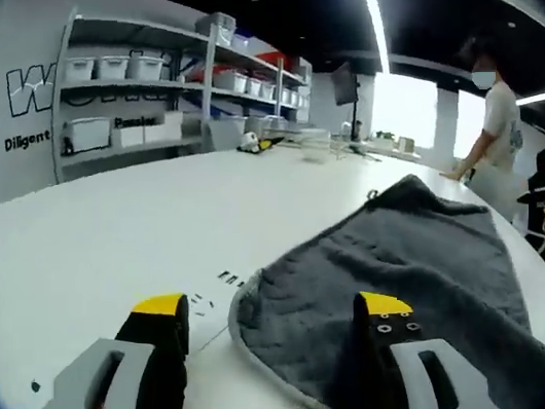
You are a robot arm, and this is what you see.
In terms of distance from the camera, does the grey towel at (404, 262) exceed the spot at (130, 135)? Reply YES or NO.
NO
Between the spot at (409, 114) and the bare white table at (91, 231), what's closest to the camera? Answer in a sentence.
The nearer to the camera, of the spot at (409, 114) and the bare white table at (91, 231), is the bare white table at (91, 231).
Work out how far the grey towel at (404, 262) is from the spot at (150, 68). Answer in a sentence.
Between the grey towel at (404, 262) and the spot at (150, 68), the distance is 212.6 centimeters.
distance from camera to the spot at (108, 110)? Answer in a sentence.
Measured from the camera, the spot at (108, 110) is 159.6 centimeters away.
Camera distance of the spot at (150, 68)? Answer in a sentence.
By my estimate, the spot at (150, 68) is 141.8 centimeters from the camera.
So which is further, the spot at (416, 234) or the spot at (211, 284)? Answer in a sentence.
When the spot at (416, 234) and the spot at (211, 284) are compared by camera distance, the farther is the spot at (416, 234).
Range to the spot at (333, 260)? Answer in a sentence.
By my estimate, the spot at (333, 260) is 21.5 centimeters from the camera.
